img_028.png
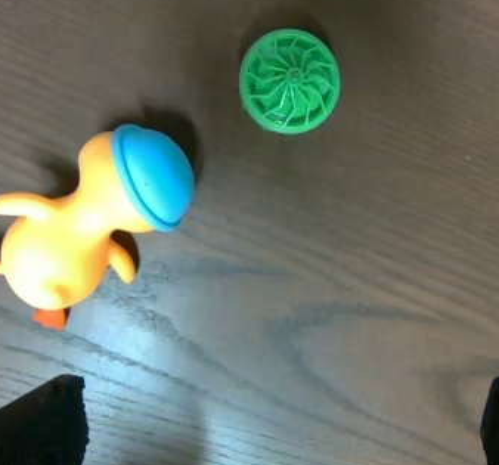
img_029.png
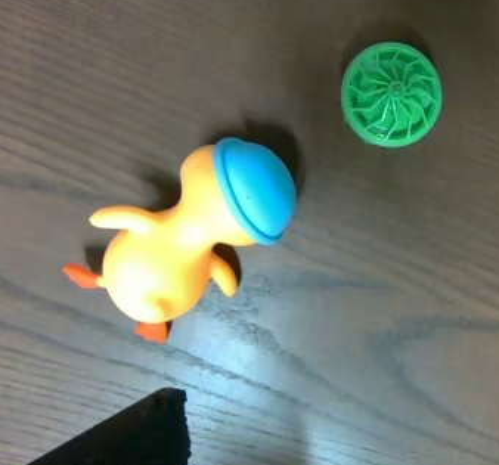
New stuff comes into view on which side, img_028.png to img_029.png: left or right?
Left

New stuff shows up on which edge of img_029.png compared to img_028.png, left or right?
Left

